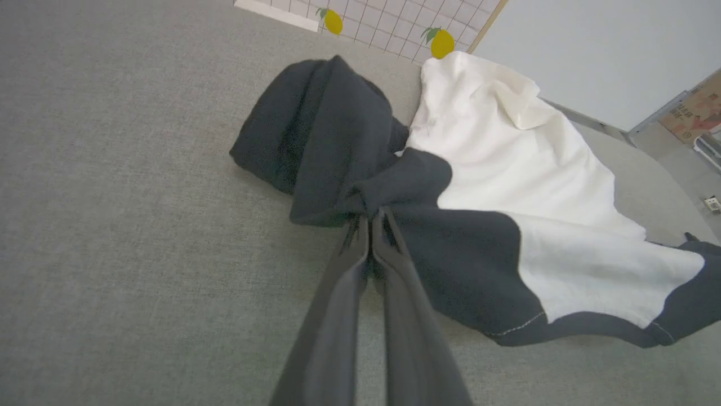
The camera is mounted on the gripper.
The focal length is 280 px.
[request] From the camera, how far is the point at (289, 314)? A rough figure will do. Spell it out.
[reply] Six inches
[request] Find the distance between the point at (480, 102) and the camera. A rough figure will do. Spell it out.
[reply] Fifteen inches
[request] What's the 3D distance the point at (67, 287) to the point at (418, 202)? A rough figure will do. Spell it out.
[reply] Seven inches
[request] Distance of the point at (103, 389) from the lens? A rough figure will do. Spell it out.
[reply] Five inches
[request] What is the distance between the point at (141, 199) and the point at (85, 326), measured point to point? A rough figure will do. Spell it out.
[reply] Three inches
